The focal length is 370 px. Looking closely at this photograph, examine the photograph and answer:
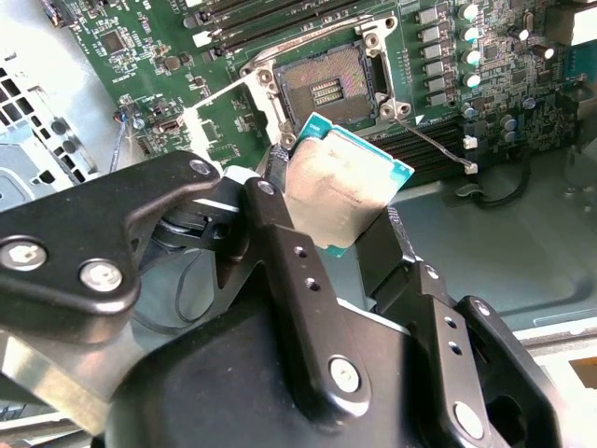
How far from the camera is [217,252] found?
11.1cm

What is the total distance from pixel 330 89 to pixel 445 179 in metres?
0.115

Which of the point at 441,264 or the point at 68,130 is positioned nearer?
the point at 441,264

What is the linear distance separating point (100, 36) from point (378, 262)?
0.224 m

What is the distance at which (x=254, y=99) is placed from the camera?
23.7 centimetres

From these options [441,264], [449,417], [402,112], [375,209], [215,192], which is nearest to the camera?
[449,417]

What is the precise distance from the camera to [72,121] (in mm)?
281

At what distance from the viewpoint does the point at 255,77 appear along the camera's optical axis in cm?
23.5

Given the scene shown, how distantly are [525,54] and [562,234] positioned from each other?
116 millimetres

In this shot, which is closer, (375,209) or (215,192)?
(215,192)

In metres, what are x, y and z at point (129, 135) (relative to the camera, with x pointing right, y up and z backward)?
(-0.124, 0.063, -0.270)

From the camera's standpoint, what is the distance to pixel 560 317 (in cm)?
17.3

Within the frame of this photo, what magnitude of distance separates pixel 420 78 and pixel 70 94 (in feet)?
0.819

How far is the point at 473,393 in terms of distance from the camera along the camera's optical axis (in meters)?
0.075

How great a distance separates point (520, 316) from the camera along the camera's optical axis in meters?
0.181

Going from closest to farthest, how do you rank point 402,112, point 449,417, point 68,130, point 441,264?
1. point 449,417
2. point 441,264
3. point 402,112
4. point 68,130

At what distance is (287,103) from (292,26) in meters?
0.047

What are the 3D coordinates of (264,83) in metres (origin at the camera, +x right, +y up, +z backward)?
(-0.022, 0.090, -0.241)

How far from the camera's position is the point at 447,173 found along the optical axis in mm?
280

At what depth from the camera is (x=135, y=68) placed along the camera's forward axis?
24.3cm

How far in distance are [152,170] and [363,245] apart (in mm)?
91

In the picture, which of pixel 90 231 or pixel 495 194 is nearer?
pixel 90 231

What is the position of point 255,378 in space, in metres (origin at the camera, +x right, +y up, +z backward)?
(-0.007, -0.026, -0.061)
